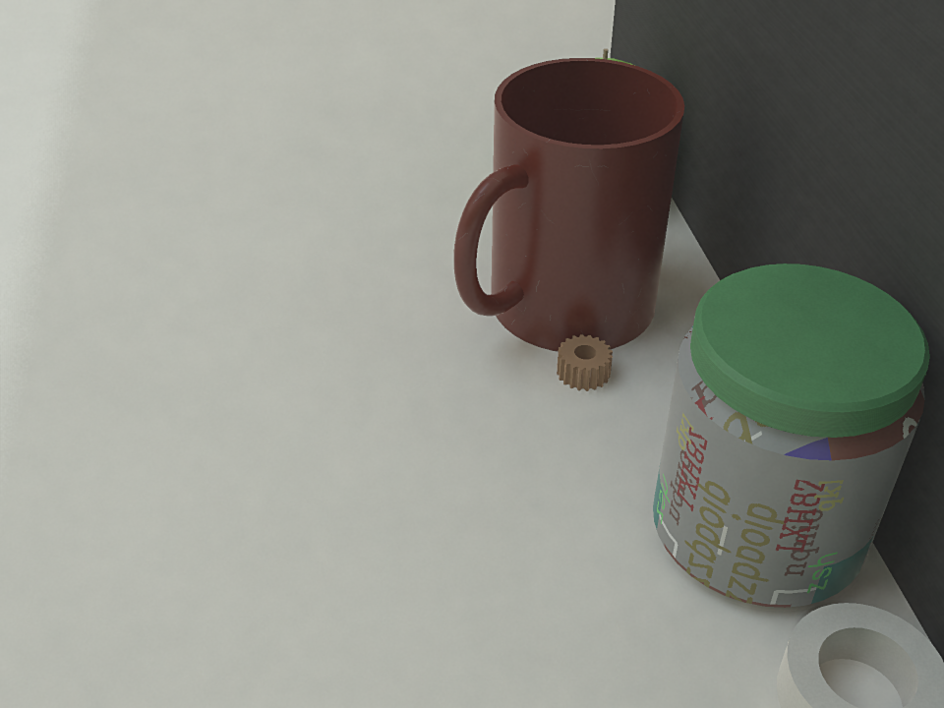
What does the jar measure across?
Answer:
approx. 0.079 metres
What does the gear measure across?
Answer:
approx. 0.024 metres
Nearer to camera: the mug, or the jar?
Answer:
the jar
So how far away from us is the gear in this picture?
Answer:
approx. 0.479 metres
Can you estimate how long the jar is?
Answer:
approx. 0.124 metres
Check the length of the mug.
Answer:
approx. 0.135 metres
